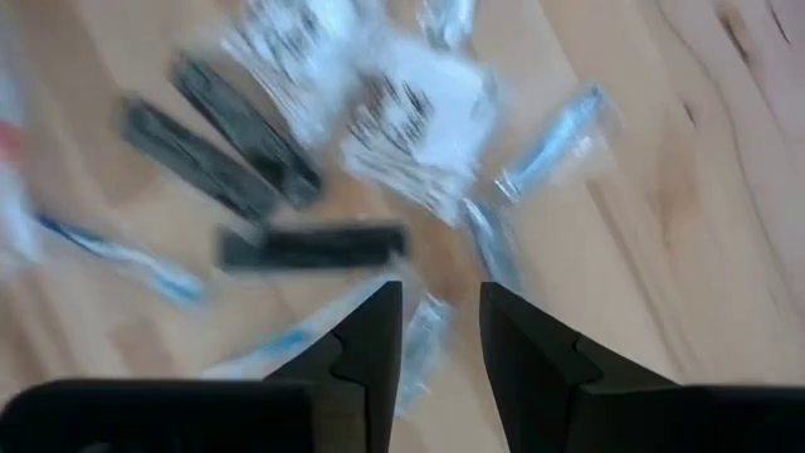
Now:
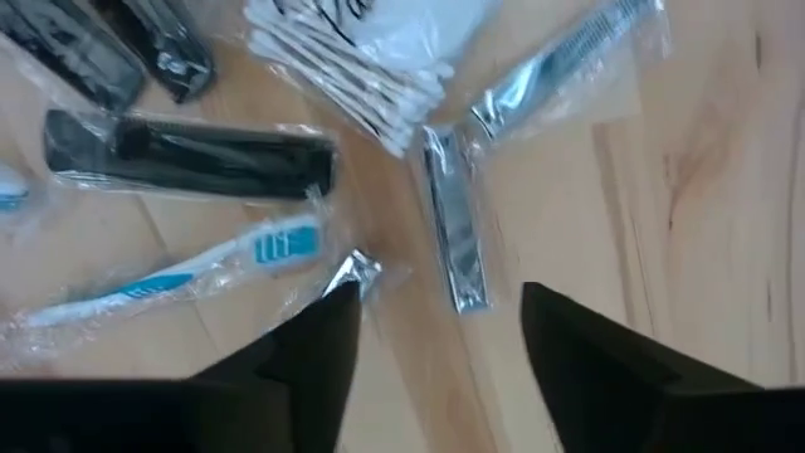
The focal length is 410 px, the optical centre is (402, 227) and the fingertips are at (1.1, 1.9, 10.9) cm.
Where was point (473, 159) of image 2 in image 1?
[504, 218]
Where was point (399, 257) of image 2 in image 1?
[461, 296]
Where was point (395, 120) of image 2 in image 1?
[444, 198]
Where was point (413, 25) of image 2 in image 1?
[447, 141]
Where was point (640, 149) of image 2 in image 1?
[626, 192]
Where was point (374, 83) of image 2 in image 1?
[427, 176]
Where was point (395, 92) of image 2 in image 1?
[442, 179]
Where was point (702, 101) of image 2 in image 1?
[662, 154]
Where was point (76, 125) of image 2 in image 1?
[240, 241]
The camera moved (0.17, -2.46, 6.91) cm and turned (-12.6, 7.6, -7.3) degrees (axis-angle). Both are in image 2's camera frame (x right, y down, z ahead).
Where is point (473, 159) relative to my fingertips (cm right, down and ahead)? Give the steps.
Same point in image 1: (504, 218)
Lens distortion: small
Without the rotation = (504, 218) rotated by (12.6, -7.6, 7.3) degrees = (456, 137)
Parallax in y = 137 − 159 = -22 px
Pixels from centre = 137 − 227 = -90 px
Depth = (focal length × move down − pixels from centre × move ahead) ÷ parallax = (410 × (-2.46) − (-90) × 6.91) ÷ (-22) = (-1008.6 − (-621.9)) ÷ (-22) = -386.7 ÷ (-22) = 17.6 cm
Right of the camera = (x − centre x) × depth ÷ focal length = (473 − 402) × 17.6 ÷ 410 = 3.0 cm
Down from the camera = (y − centre y) × depth ÷ focal length = (159 − 227) × 17.6 ÷ 410 = -2.9 cm
From the fingertips = (right, down, depth) − fingertips = (3.0, -2.9, 17.6) − (1.1, 1.9, 10.9) = (1.9, -4.8, 6.7) cm
If I closed now, would that point be between the fingertips? no
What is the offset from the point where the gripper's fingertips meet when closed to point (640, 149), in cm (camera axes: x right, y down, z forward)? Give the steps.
Same point in image 1: (626, 192)
Lens distortion: small
Without the rotation = (626, 192) rotated by (12.6, -7.6, 7.3) degrees = (574, 128)
Parallax in x = 574 − 640 = -66 px
Pixels from centre = 574 − 402 = 172 px
Depth = (focal length × move right − pixels from centre × move ahead) ÷ parallax = (410 × 0.17 − 172 × 6.91) ÷ (-66) = (69.7 − 1188.52) ÷ (-66) = -1118.82 ÷ (-66) = 17.0 cm
Right of the camera = (x − centre x) × depth ÷ focal length = (640 − 402) × 17.0 ÷ 410 = 9.9 cm
Down from the camera = (y − centre y) × depth ÷ focal length = (149 − 227) × 17.0 ÷ 410 = -3.2 cm
From the fingertips = (right, down, depth) − fingertips = (9.9, -3.2, 17.0) − (1.1, 1.9, 10.9) = (8.8, -5.1, 6.1) cm
If I closed now, would that point be between the fingertips? no
